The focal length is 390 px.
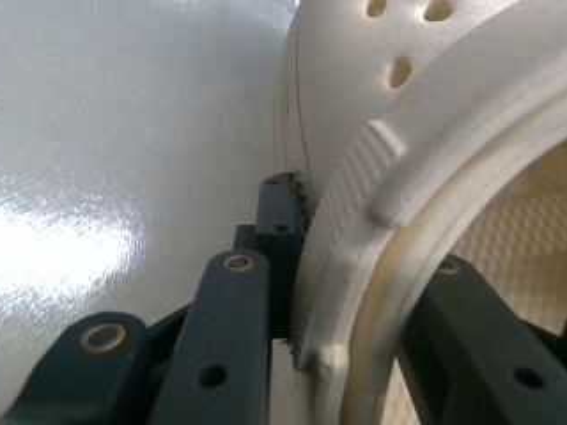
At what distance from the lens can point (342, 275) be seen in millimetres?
65

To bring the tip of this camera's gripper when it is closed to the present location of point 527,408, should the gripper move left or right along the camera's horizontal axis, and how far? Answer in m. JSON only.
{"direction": "right", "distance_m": 0.017}

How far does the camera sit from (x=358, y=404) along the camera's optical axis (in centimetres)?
7.5

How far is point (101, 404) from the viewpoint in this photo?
4.8 centimetres

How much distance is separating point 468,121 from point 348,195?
2.2 centimetres

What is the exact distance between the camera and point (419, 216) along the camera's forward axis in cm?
6.2

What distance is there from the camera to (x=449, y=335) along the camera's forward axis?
2.35 inches

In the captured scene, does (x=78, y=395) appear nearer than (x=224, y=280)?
Yes

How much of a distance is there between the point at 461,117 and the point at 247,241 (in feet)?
0.18

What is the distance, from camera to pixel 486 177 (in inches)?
2.37

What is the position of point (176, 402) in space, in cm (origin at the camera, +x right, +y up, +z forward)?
(-1.3, -2.4, 4.8)

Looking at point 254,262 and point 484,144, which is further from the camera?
point 254,262

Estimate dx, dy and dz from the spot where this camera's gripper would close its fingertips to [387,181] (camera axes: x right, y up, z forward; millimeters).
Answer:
(3, 7, -53)

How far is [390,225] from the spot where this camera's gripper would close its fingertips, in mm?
51

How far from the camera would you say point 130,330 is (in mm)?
61

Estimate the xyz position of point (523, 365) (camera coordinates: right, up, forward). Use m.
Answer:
(0.033, -0.021, 0.052)

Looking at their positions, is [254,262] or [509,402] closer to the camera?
[509,402]

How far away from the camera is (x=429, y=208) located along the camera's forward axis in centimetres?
6.1

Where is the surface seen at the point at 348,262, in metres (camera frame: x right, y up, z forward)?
(0.011, -0.008, 0.064)

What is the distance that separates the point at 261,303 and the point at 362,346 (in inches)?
0.83

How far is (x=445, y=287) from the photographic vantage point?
0.07 m

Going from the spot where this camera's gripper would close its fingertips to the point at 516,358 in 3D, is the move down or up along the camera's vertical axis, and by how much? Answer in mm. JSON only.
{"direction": "down", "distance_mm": 19}
